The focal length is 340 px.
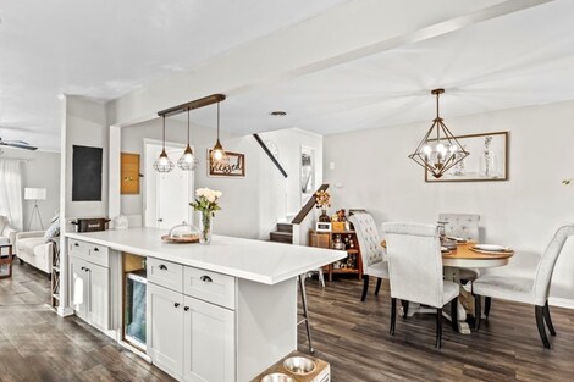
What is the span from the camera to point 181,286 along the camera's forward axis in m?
2.14

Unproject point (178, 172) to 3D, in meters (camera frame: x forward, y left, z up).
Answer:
(4.73, 1.59, 0.26)

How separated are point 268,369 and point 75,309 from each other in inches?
98.4

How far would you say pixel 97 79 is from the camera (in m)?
3.05

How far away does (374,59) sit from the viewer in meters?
2.75

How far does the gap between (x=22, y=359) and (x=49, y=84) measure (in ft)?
8.23

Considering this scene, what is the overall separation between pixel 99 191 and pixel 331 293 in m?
3.17

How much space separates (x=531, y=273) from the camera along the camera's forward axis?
4.50 m

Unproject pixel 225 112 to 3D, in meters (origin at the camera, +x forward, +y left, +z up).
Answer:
(4.07, 0.78, 0.96)

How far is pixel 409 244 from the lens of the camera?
3.11m

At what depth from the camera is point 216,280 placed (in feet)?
6.36

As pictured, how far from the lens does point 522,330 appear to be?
3.47m

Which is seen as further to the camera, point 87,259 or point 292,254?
point 87,259

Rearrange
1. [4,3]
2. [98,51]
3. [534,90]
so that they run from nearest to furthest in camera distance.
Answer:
[4,3]
[98,51]
[534,90]

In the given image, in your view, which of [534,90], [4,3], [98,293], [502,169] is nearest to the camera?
[4,3]

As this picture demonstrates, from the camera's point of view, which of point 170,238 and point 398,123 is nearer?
point 170,238

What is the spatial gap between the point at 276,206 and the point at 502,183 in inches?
139

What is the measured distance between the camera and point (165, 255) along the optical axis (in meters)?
2.22

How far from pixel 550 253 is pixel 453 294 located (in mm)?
821

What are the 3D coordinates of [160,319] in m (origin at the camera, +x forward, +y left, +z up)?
(2.30, 0.91, -0.91)

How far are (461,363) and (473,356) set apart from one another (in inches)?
7.1

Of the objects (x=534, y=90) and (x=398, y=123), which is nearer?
(x=534, y=90)

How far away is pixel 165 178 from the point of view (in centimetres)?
466
